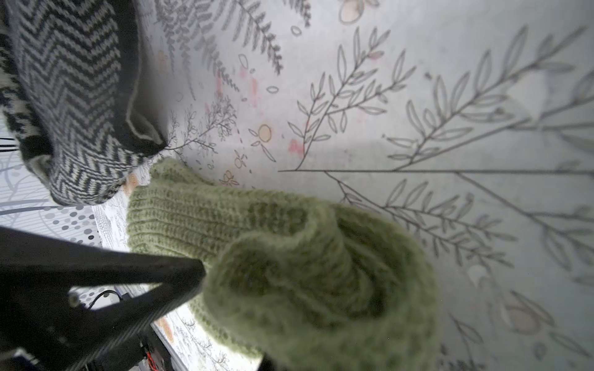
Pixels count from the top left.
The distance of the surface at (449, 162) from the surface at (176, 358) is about 418 millimeters.
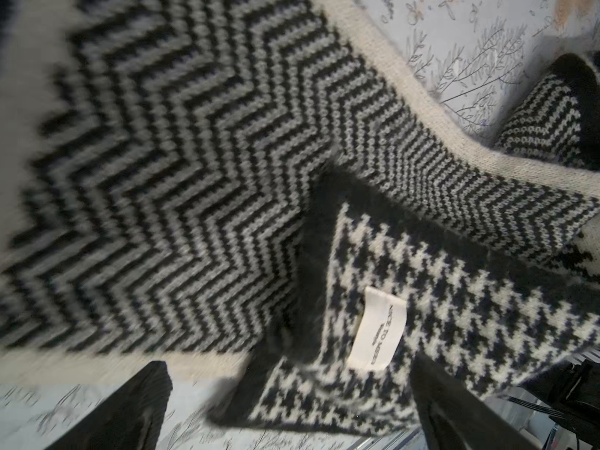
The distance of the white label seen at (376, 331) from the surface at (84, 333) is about 159 millimeters.
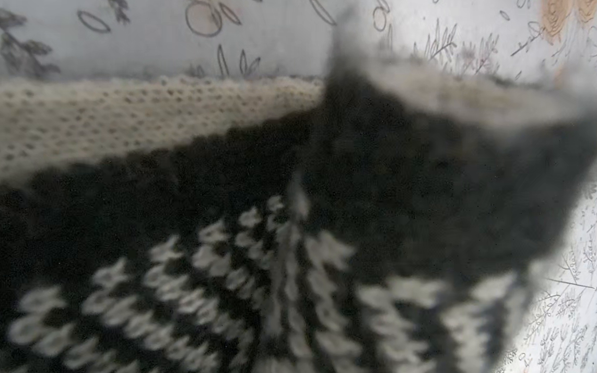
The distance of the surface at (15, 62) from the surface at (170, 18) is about 30 millimeters.
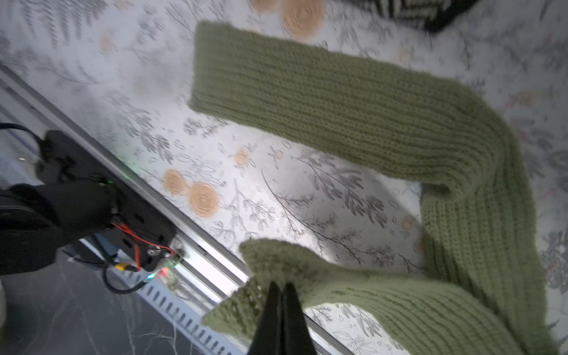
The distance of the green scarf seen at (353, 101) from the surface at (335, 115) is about 19 millimeters.
